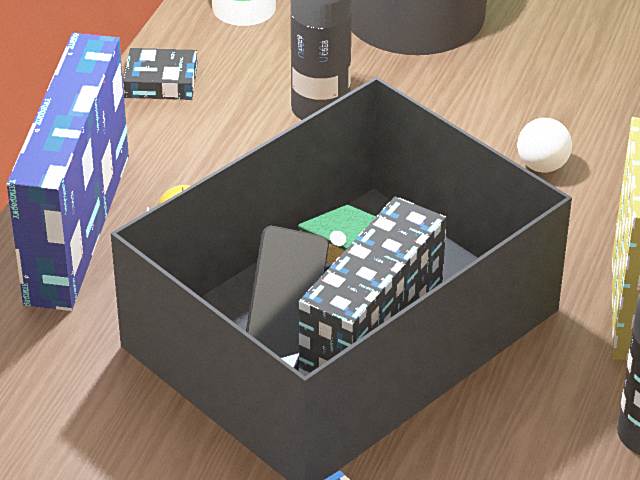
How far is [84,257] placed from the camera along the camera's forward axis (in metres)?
2.241

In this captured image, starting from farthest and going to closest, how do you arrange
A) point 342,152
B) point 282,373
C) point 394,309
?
point 342,152 → point 394,309 → point 282,373

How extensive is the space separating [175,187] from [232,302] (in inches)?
6.57

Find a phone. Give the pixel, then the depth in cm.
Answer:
[283,286], 211.3 cm

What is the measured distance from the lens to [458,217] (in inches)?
89.26

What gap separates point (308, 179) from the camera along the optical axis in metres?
2.261

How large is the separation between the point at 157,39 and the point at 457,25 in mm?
403

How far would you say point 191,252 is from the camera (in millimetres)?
2169

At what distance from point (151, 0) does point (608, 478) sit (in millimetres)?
1971

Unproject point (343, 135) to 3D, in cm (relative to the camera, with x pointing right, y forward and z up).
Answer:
(2.8, 226.7, 12.2)

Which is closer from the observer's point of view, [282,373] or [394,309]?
[282,373]

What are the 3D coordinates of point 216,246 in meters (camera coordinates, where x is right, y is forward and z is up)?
(-0.117, 2.197, -0.007)

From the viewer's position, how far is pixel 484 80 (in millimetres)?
2538

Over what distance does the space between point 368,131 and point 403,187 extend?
81mm

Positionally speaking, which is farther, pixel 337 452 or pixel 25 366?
pixel 25 366

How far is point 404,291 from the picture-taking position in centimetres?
205.3

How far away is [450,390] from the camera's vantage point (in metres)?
2.120

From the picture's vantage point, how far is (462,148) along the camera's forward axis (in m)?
2.199
